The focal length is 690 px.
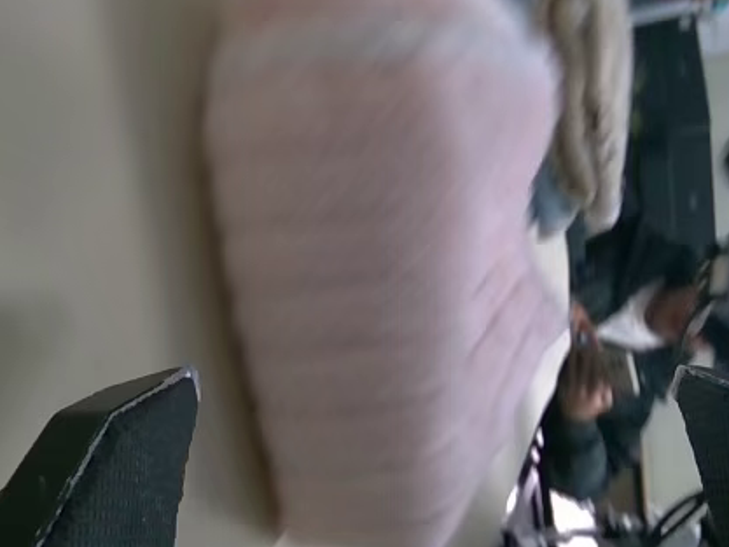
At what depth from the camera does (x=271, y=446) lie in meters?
0.147

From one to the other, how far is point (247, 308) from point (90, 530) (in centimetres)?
7.7

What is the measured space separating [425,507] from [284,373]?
0.136 ft

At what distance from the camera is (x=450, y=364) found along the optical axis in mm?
136

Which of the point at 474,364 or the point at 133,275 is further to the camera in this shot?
the point at 474,364

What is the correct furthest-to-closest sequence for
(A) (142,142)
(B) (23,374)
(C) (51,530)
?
1. (A) (142,142)
2. (B) (23,374)
3. (C) (51,530)

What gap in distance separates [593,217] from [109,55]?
0.415m

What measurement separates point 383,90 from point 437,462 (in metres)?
0.074

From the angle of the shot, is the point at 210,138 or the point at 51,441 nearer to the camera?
the point at 51,441

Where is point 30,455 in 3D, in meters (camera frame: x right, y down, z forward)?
(-0.035, 0.019, 0.070)

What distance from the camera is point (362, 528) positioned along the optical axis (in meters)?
0.146

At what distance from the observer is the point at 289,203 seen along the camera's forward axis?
0.130 meters

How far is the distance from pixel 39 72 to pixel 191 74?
31mm

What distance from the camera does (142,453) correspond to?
0.081 m

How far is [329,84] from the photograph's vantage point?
0.402 ft

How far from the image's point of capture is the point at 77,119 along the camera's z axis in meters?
0.109

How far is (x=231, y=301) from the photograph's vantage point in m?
0.137

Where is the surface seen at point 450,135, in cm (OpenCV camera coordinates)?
(1.5, -2.4, 12.2)

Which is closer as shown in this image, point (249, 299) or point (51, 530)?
point (51, 530)

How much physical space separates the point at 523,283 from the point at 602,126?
0.301 meters

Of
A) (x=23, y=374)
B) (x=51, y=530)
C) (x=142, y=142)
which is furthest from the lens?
(x=142, y=142)

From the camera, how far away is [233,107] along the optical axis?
129mm

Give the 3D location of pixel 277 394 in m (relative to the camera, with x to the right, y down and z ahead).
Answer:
(-0.018, 0.025, 0.142)
